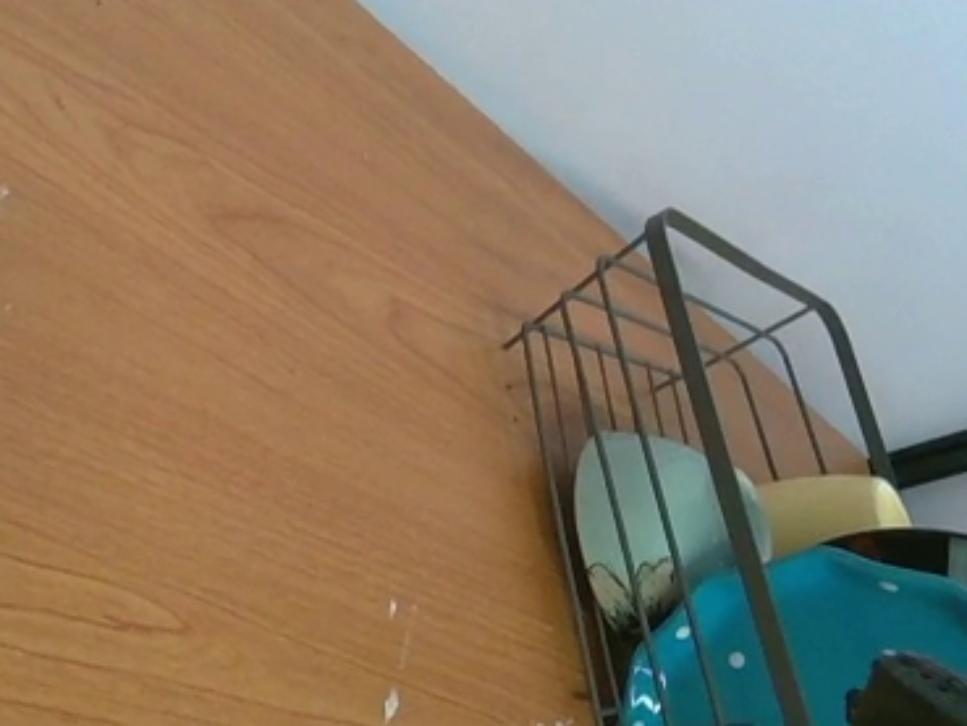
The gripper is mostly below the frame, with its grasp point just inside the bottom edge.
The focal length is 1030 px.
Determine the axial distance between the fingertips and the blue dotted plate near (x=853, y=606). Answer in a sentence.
Moving straight along its axis, the tool tip reaches the level of the blue dotted plate near (x=853, y=606) after 11.0 inches.
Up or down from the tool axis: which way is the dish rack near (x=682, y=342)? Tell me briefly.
You'd move down.
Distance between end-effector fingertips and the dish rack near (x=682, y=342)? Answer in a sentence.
The dish rack near (x=682, y=342) sits 15.0 inches from the gripper's fingertips.
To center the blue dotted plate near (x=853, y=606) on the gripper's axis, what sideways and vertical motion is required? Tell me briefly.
You'd move 8.3 inches to the right and 8.3 inches down.
